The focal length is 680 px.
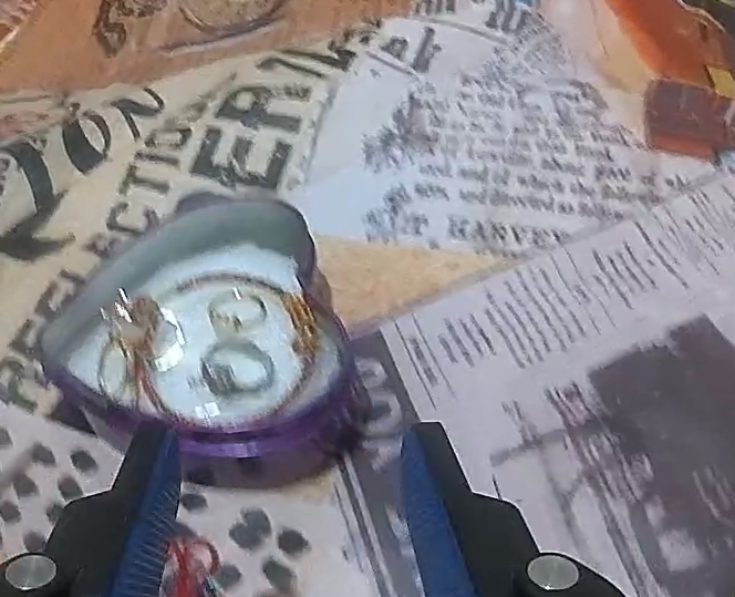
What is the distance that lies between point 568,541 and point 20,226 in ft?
0.845

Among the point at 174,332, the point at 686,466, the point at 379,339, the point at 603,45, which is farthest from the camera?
the point at 603,45

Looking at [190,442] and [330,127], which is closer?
[190,442]

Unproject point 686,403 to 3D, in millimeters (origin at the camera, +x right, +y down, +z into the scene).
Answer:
(103, 34, 202)

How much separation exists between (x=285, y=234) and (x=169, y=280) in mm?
43

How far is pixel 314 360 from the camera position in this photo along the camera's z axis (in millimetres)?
202

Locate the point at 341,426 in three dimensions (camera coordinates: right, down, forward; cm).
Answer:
(-0.7, 3.9, 20.5)

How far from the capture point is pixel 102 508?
0.295ft

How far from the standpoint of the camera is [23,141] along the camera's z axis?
0.329 metres

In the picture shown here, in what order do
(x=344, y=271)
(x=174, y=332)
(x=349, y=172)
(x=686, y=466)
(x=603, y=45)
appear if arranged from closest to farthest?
(x=686, y=466) < (x=174, y=332) < (x=344, y=271) < (x=349, y=172) < (x=603, y=45)

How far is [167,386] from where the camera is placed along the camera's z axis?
0.198 metres

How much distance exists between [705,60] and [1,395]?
534 millimetres

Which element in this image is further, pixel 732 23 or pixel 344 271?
pixel 732 23

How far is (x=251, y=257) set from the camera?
24.0cm

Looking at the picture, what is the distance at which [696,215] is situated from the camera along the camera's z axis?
256 millimetres

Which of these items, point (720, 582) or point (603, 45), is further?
point (603, 45)

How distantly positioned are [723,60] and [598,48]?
0.387ft

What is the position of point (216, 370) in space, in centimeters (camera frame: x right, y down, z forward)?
(-4.5, 2.2, 20.2)

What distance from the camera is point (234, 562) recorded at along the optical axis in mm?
183

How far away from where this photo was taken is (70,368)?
196mm

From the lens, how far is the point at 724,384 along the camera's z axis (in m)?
0.204

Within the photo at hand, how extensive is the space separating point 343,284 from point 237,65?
166mm

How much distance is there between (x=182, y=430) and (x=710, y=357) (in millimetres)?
171
